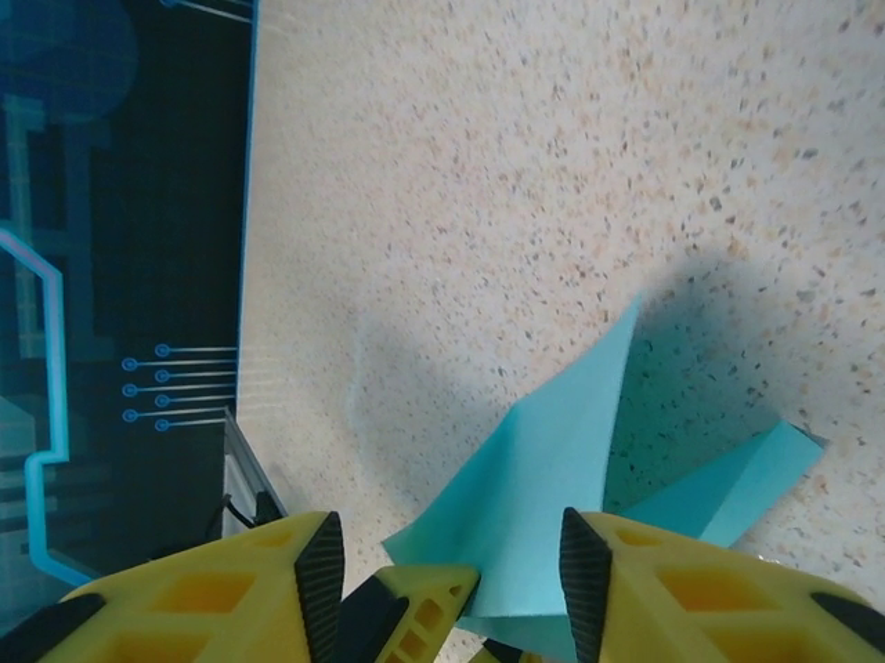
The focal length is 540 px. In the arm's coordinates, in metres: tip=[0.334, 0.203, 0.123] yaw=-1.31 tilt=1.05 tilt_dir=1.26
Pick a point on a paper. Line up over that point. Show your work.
Paper: at (492, 521)
Going straight down, the gripper lands at: (774, 459)
Error right in the image: about -0.110 m
Error up in the image: about -0.042 m
Image right, in the arm's axes = (cos(yaw), sin(yaw)) = (cos(-1.31), sin(-1.31)) = (0.258, -0.966)
Image up, in the arm's axes = (-sin(yaw), cos(yaw)) = (0.966, 0.258)
Move = error right * image right + error up * image up = -0.110 * (0.258, -0.966) + (-0.042) * (0.966, 0.258) = (-0.069, 0.095) m
New position = tip + move = (0.334, 0.203) + (-0.069, 0.095) = (0.265, 0.298) m
Length of the move = sqrt((-0.069)^2 + 0.095^2) = 0.117 m
Lined up to begin with (within 0.02 m)? 0.117 >= 0.02, so no
